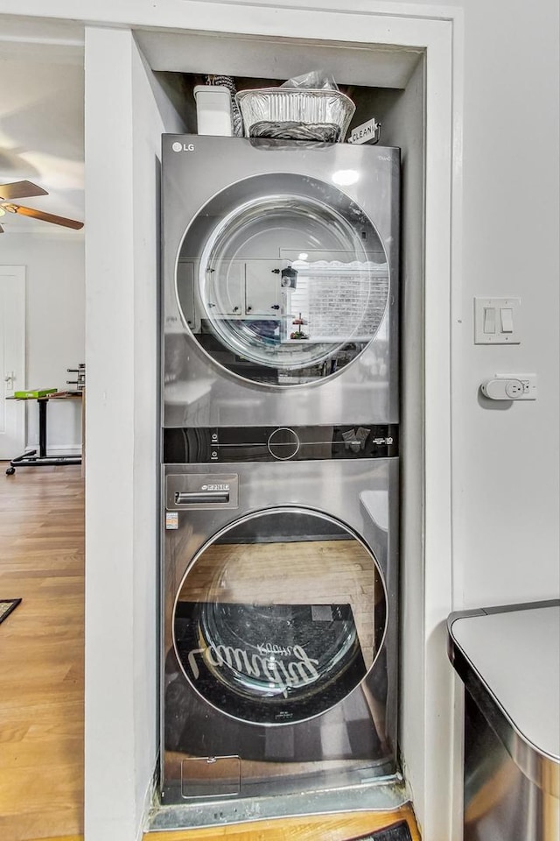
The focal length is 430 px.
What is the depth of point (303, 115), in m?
1.039
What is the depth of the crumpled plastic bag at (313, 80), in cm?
104.3
